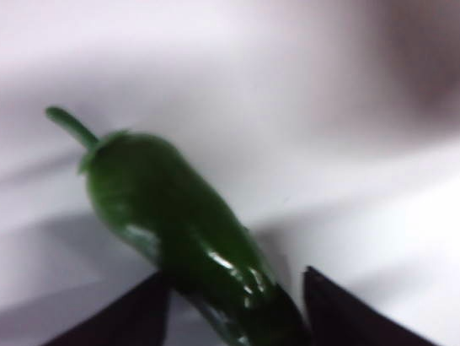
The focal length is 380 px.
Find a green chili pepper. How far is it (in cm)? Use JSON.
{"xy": [189, 236], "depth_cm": 10.6}
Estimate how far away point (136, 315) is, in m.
0.10
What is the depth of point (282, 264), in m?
0.14
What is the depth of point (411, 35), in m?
0.15
